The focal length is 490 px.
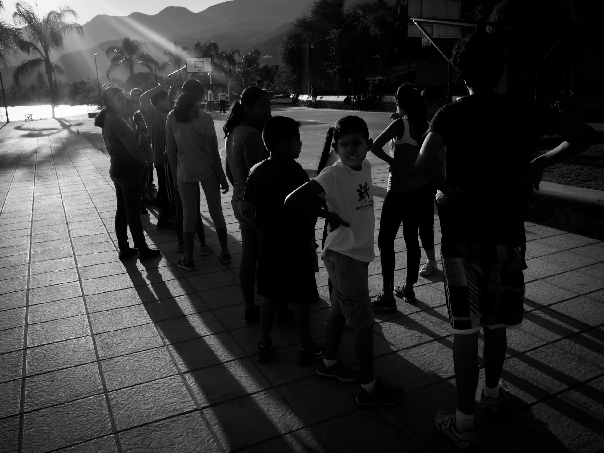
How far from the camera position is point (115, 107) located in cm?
502

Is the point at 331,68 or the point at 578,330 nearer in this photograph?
the point at 578,330

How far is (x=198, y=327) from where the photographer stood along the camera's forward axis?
12.3 ft

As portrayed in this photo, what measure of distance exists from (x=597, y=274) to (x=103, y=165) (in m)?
11.9

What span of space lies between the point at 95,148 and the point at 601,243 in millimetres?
16334

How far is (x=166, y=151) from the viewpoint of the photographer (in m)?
5.49

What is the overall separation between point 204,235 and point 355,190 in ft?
10.8

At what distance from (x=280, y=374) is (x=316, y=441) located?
2.19 ft

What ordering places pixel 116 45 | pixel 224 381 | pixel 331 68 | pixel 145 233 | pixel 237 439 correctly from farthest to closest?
pixel 116 45
pixel 331 68
pixel 145 233
pixel 224 381
pixel 237 439

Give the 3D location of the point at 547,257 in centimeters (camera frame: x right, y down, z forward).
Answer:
(243, 31, 489)

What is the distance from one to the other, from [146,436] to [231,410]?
1.49 feet

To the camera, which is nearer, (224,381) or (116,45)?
(224,381)

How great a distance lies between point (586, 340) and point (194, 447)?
2584 mm

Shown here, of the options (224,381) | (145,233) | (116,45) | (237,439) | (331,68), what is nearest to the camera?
(237,439)

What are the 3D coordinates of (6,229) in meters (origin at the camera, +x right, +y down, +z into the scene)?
(-4.19, 0.04, 7.02)

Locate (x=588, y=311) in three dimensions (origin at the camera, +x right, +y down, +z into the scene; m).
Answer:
(2.13, 0.64, 3.68)

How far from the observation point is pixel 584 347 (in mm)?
3195

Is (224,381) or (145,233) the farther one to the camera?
(145,233)

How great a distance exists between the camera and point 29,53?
116 ft

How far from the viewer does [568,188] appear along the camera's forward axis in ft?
20.1

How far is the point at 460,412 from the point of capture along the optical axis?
2.33 metres

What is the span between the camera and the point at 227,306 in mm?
4104

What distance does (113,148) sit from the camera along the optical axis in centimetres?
509
